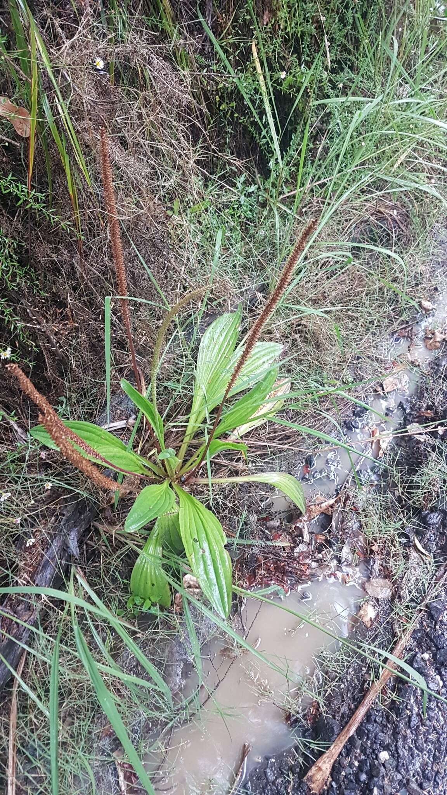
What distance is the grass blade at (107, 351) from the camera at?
about 68.5 cm
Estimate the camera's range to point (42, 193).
about 74.7 cm
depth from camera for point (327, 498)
about 97.6 cm
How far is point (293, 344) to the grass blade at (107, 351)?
about 43.2 cm
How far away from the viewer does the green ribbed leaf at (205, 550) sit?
about 69.4 cm
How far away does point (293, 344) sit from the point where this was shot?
about 101.7 cm
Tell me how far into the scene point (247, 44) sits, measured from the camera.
about 90.9 cm
